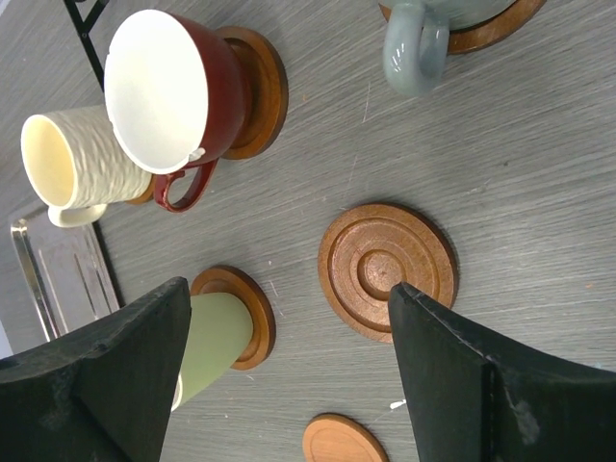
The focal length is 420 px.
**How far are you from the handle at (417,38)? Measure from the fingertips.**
13.4cm

